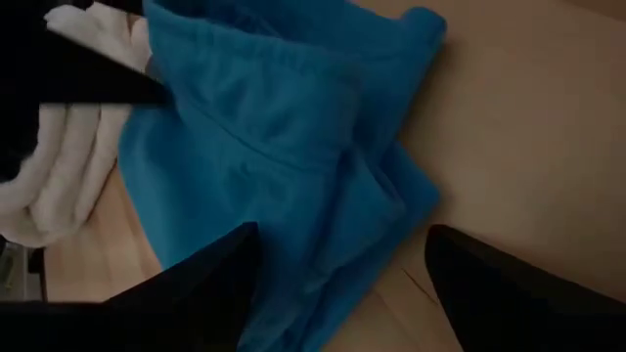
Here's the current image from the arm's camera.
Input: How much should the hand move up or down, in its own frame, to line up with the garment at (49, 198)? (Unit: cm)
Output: 6.0 centimetres down
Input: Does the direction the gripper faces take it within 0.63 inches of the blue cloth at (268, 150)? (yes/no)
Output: no
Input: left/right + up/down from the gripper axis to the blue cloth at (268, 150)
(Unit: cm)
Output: 2.6 centimetres to the left / 2.7 centimetres up
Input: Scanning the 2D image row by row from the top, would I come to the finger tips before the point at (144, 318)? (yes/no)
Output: yes
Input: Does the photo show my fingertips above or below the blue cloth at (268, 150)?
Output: below
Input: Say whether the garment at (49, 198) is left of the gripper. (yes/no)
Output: yes
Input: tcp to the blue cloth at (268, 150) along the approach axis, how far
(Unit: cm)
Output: ~0.8 centimetres
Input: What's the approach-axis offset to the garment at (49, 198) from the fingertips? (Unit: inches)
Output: ~6.2 inches
